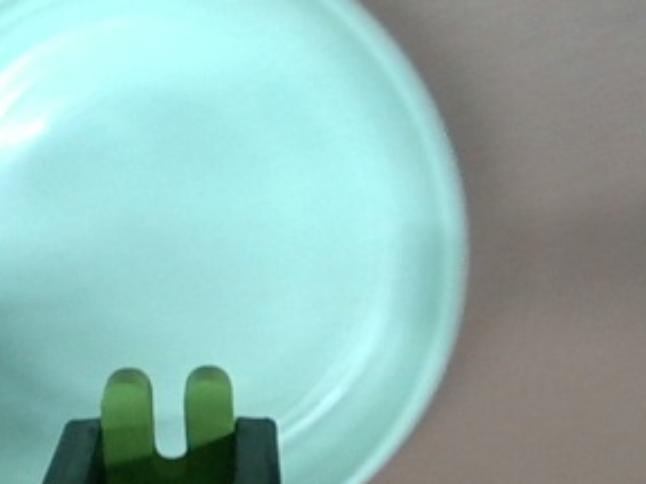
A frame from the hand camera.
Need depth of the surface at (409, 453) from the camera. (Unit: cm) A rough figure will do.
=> ~30 cm
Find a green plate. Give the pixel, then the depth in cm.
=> (380, 122), 26 cm
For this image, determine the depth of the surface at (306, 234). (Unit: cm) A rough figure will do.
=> ~28 cm
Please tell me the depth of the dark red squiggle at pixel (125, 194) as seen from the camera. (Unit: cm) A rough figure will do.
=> no dark red squiggle in this image
